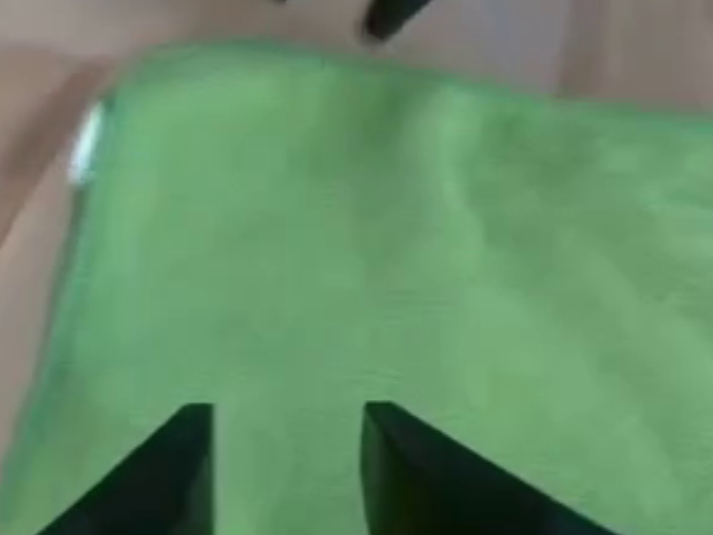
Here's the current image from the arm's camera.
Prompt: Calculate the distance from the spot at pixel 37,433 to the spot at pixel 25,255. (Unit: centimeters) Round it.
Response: 5 cm.

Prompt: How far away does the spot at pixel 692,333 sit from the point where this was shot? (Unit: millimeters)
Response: 207 mm.

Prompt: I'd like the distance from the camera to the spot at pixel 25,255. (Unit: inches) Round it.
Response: 7 in.

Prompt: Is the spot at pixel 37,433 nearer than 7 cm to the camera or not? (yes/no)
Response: No.

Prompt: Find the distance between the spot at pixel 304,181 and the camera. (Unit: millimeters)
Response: 207 mm.

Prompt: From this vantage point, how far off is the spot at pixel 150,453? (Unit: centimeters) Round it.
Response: 8 cm.

